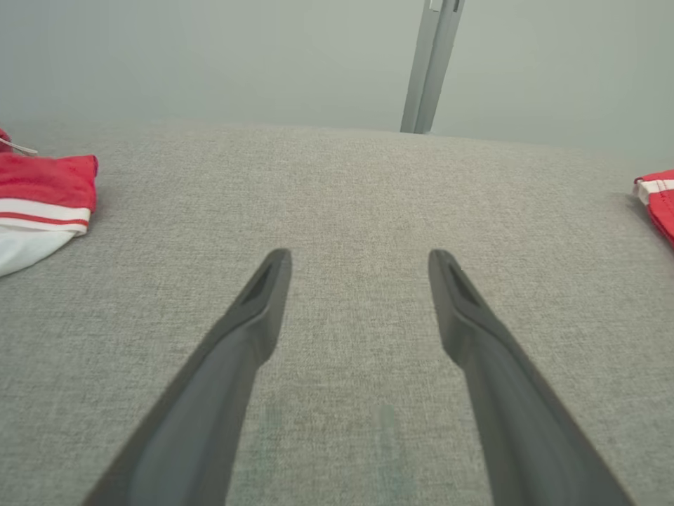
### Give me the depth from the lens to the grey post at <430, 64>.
64.6cm

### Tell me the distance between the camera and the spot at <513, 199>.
27.8cm

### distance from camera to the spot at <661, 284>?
21.6cm

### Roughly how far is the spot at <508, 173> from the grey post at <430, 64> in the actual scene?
44.3cm

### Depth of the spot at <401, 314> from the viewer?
18.4cm

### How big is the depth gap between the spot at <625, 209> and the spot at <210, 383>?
21.6cm

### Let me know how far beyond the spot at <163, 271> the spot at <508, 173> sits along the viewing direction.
12.1cm

